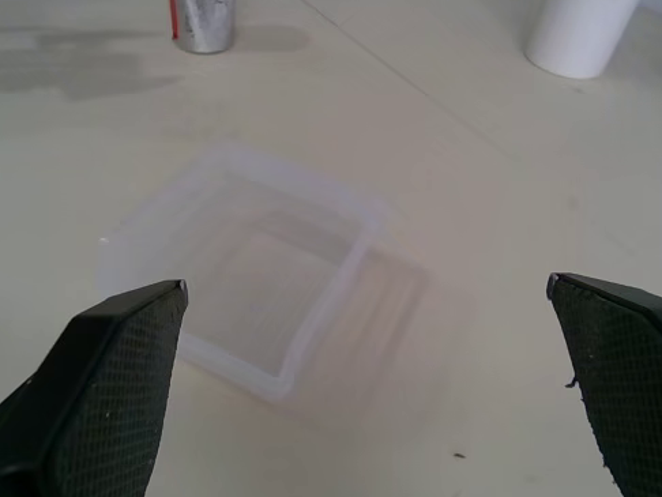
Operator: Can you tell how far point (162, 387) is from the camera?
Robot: about 9.0 cm
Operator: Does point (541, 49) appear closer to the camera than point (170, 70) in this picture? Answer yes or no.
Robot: no
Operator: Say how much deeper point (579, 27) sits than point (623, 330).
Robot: about 39.7 cm
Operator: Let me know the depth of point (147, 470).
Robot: about 8.2 cm
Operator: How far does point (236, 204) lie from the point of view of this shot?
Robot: about 32.5 cm
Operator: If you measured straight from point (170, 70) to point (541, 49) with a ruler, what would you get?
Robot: about 33.8 cm
